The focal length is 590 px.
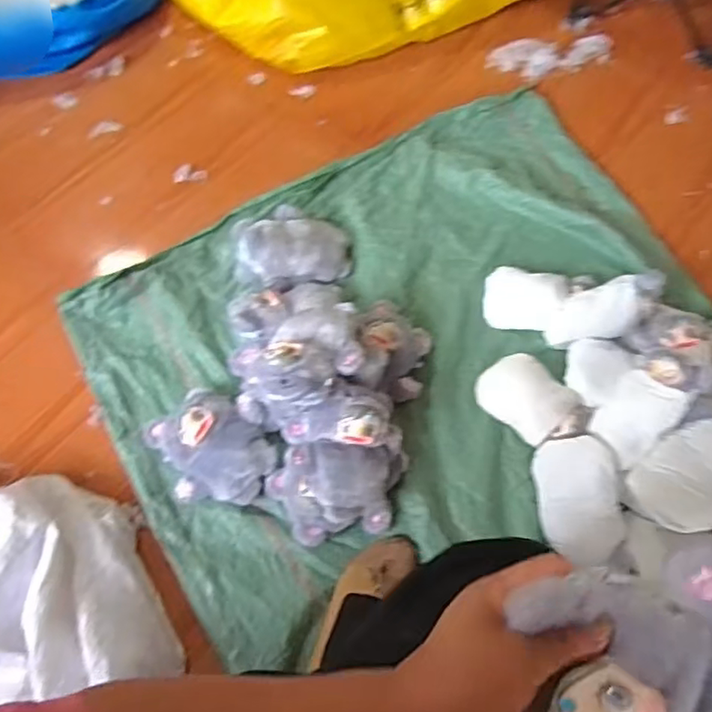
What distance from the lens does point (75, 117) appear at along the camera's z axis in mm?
1232

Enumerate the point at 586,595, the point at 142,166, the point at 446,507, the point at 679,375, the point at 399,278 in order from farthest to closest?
the point at 142,166, the point at 399,278, the point at 446,507, the point at 679,375, the point at 586,595

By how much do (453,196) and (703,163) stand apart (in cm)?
48.5

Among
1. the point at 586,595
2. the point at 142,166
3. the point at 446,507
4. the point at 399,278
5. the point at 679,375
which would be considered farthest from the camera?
the point at 142,166

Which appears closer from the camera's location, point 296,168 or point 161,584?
point 161,584

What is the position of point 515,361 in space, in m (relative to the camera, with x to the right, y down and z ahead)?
(0.254, 0.009, 0.948)

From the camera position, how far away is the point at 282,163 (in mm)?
1249

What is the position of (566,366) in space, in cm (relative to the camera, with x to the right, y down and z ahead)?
(33.0, 1.6, 93.3)

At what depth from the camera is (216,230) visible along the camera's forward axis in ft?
3.68

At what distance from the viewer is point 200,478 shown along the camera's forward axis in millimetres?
875

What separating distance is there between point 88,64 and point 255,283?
730 millimetres

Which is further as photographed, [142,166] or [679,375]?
[142,166]

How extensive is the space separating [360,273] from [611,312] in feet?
1.38

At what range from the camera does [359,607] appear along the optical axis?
787 millimetres

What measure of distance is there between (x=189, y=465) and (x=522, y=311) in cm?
58.9

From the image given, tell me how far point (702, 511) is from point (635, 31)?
3.527 feet

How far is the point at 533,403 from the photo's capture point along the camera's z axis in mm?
914

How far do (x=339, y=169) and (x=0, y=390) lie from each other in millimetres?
724

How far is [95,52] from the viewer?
1.32 meters

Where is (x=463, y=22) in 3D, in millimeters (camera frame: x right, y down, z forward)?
(233, -724, 1288)

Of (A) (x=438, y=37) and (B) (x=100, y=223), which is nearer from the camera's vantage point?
(B) (x=100, y=223)

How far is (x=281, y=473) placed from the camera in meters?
0.89

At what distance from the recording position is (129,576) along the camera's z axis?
0.81 meters
